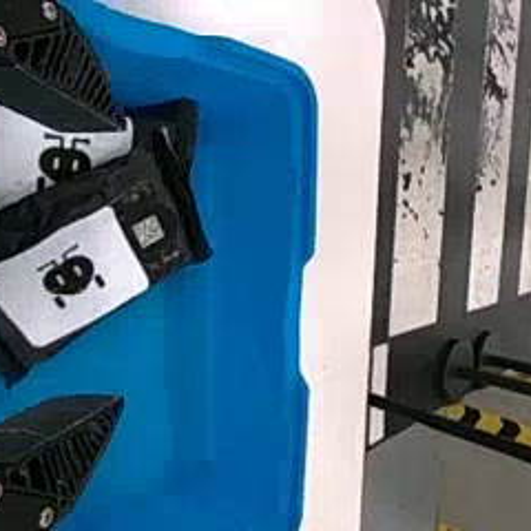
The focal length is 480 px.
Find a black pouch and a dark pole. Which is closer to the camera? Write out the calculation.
Black pouch: at (56, 259), depth: about 23.2 cm
Dark pole: at (476, 436), depth: about 152.0 cm
Comparison: 23.2 < 152.0
Answer: black pouch
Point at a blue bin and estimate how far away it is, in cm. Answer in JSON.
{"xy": [193, 350], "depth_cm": 34.3}
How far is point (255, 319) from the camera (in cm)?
32.8
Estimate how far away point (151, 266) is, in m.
0.267
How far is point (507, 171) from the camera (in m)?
2.688
